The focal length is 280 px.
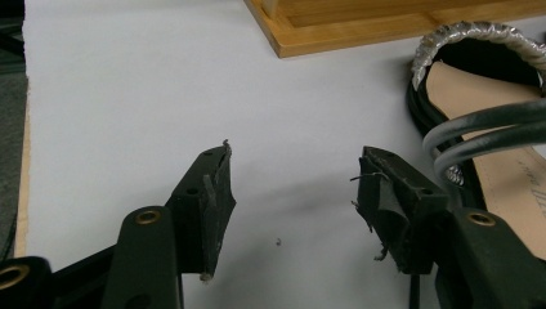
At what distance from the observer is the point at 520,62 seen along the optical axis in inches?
7.30

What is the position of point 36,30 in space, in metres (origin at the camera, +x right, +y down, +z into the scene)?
(-0.163, -0.086, 0.192)

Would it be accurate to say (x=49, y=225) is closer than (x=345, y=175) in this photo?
Yes

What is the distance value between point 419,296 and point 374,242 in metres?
0.03

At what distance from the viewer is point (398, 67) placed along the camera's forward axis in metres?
0.22

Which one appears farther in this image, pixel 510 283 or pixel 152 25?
pixel 152 25

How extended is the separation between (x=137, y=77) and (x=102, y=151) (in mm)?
58

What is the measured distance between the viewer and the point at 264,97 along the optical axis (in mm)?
184

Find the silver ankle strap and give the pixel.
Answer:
(489, 133)

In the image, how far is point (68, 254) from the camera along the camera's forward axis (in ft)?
0.38

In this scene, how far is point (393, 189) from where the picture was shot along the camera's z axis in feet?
0.28

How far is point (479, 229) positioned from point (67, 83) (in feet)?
0.69

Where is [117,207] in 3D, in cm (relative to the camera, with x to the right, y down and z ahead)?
(-7.3, 2.6, 13.1)

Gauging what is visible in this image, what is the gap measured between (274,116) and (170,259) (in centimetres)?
13.0

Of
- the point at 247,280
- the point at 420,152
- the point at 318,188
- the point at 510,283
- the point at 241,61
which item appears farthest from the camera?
the point at 241,61

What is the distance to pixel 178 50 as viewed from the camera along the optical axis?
7.84 inches

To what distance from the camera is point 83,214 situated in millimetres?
127

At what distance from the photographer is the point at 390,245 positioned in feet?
0.28
